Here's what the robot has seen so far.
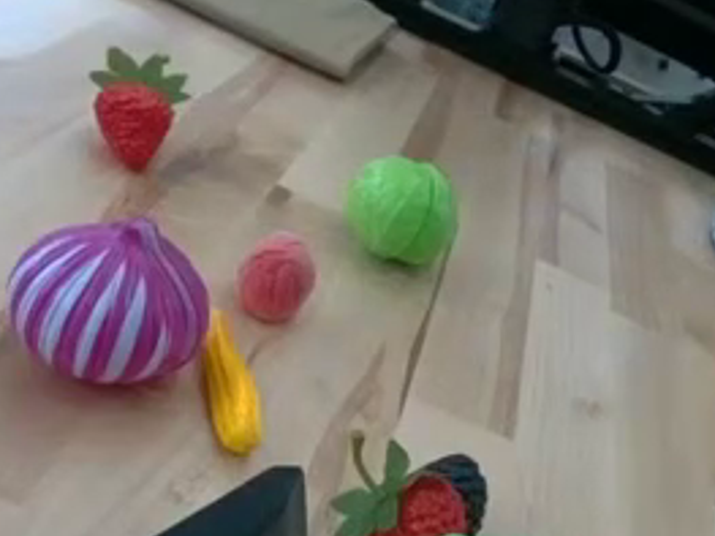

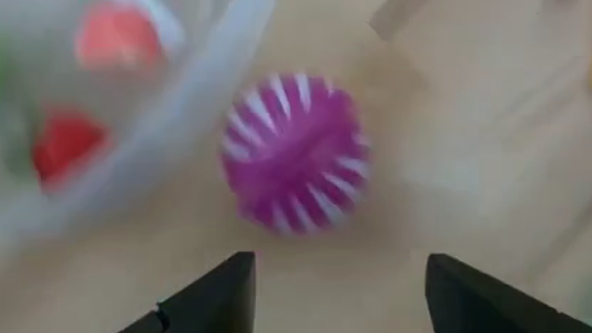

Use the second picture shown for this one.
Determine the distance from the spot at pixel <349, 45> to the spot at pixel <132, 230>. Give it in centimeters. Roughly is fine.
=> 12 centimeters
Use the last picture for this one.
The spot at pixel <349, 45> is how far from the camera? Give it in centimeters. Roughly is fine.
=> 19 centimeters
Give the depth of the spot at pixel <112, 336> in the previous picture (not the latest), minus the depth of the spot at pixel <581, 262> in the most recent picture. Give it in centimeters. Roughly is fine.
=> 7 centimeters
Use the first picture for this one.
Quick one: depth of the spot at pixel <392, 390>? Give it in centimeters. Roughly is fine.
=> 33 centimeters
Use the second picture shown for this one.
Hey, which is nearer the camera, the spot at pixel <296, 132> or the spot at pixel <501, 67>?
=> the spot at pixel <296, 132>
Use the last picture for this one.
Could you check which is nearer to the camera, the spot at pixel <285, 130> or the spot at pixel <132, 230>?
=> the spot at pixel <285, 130>
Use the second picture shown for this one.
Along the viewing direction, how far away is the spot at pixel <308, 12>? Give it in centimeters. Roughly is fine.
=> 19 centimeters
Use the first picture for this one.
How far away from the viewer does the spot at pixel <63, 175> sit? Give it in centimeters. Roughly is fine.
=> 38 centimeters
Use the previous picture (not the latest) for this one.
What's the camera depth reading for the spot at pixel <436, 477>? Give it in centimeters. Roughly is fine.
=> 24 centimeters
